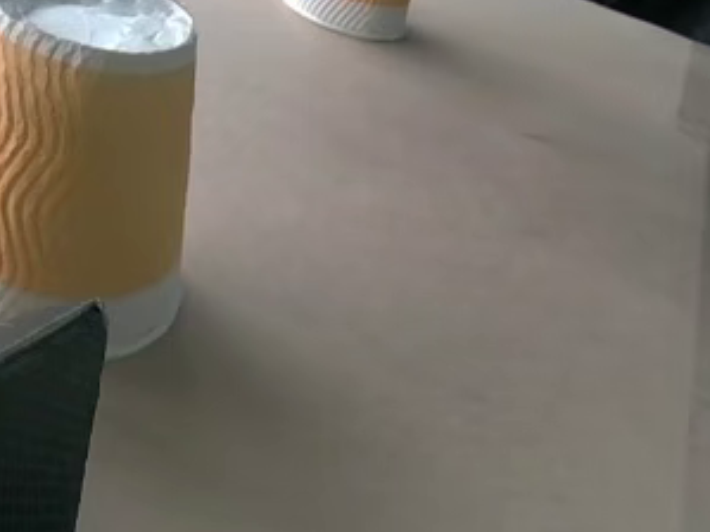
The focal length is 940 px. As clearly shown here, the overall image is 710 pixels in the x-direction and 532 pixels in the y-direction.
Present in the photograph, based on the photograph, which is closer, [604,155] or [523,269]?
[523,269]

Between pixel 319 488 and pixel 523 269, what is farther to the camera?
pixel 523 269

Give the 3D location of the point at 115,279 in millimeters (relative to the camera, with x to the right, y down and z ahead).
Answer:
(-64, 3, 248)

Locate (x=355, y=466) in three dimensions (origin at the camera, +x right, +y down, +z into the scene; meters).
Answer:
(0.000, 0.053, 0.248)

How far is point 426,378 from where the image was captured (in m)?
0.287

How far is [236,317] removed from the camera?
28.6 centimetres

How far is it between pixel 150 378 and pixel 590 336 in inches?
6.30

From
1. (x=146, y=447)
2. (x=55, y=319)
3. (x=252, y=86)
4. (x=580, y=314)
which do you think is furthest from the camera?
(x=252, y=86)

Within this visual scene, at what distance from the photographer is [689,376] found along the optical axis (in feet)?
1.080

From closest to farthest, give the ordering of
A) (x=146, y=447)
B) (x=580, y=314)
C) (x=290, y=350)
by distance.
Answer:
1. (x=146, y=447)
2. (x=290, y=350)
3. (x=580, y=314)

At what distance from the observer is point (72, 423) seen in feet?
0.297

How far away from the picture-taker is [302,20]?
50.4cm

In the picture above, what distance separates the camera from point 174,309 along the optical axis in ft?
0.904

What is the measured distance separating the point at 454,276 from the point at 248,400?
110 mm

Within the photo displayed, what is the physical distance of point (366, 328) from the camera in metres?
0.300

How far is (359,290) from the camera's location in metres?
0.315

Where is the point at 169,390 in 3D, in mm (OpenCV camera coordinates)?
(-50, 34, 252)

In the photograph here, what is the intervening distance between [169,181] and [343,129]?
0.172 m

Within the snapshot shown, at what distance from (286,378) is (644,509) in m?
0.108

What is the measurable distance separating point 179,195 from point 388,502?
0.326 feet

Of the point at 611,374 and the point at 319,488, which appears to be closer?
the point at 319,488

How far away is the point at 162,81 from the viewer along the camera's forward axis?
23.1 centimetres

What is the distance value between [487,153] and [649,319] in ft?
0.387
